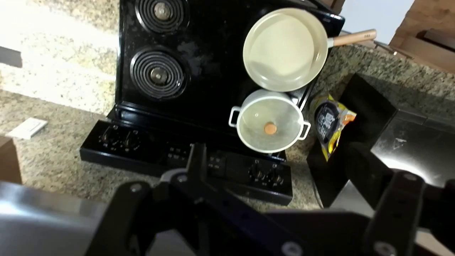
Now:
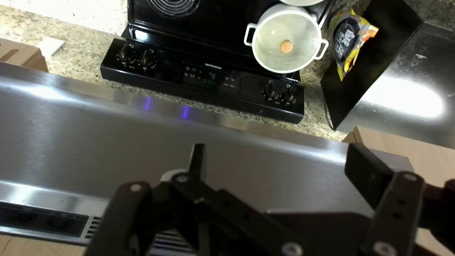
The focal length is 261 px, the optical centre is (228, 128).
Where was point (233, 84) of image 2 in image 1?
[218, 165]
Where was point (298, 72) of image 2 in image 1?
[283, 151]
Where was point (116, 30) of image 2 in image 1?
[102, 110]
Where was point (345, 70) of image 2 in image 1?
[330, 151]
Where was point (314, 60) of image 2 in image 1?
[298, 140]
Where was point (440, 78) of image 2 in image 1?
[423, 160]
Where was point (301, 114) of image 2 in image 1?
[289, 195]
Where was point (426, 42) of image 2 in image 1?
[403, 127]
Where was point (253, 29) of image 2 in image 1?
[237, 112]
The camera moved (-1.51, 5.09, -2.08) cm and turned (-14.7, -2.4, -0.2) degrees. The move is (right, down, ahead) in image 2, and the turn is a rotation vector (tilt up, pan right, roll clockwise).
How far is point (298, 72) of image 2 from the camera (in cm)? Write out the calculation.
Same point in image 1: (283, 151)
Lens distortion: small
Without the rotation = (283, 151) rotated by (14.7, 2.4, 0.2) degrees = (295, 84)
Parallax in y = 84 - 72 = 12 px
Pixels from centre = 84 - 128 = -44 px
Depth = (focal length * move down - pixels from centre * move ahead) / parallax = (261 * 5.09 - (-44) * (-2.08)) / 12 = (1328.49 - 91.52) / 12 = 1236.97 / 12 = 103.1 cm
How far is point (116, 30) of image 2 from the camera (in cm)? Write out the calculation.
Same point in image 1: (102, 110)
Lens distortion: small
Without the rotation = (102, 110) rotated by (14.7, 2.4, 0.2) degrees = (109, 41)
Parallax in y = 41 - 30 = 11 px
Pixels from centre = 41 - 128 = -87 px
Depth = (focal length * move down - pixels from centre * move ahead) / parallax = (261 * 5.09 - (-87) * (-2.08)) / 11 = (1328.49 - 180.96) / 11 = 1147.53 / 11 = 104.3 cm
